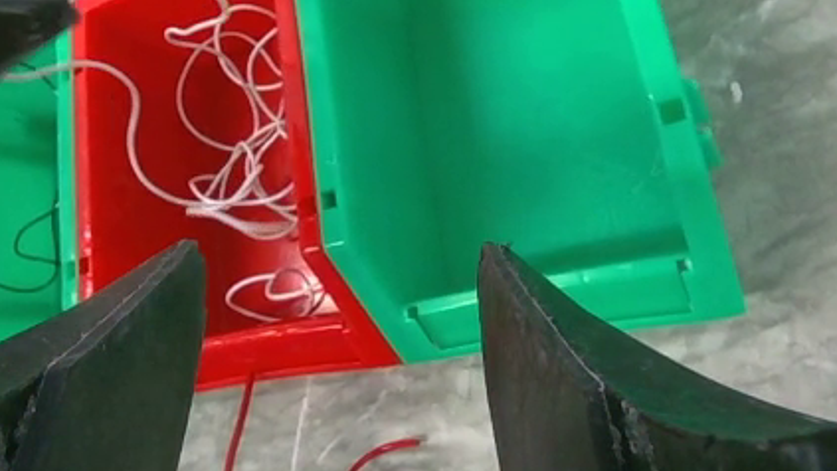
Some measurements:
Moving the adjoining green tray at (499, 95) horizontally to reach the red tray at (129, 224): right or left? Left.
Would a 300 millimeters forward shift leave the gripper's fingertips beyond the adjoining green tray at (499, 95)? Yep.
